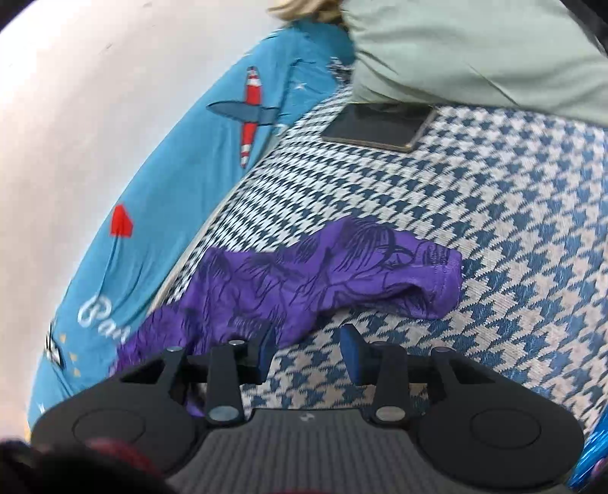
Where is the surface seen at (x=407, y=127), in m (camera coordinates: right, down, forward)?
(0.111, -0.149, 0.272)

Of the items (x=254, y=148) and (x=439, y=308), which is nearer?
(x=439, y=308)

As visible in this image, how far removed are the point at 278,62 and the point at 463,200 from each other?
463 millimetres

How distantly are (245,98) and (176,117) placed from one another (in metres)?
0.156

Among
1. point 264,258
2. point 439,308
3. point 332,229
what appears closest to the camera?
point 439,308

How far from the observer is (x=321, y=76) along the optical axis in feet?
1.589

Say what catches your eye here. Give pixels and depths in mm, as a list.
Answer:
- dark phone [380, 125]: 302 mm

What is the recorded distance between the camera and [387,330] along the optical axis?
194mm

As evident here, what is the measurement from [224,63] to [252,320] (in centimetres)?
55.3

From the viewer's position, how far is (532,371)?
118mm

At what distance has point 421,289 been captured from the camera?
0.539 feet

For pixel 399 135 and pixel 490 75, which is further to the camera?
pixel 399 135

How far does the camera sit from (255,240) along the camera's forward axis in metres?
0.353

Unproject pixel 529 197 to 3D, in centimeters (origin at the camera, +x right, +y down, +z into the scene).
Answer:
(16.6, -5.0, 15.9)

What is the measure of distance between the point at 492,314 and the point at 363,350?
0.113 meters

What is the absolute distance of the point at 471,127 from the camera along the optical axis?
0.222 meters

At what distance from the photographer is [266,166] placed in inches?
18.40

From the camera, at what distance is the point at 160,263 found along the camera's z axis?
1.499ft
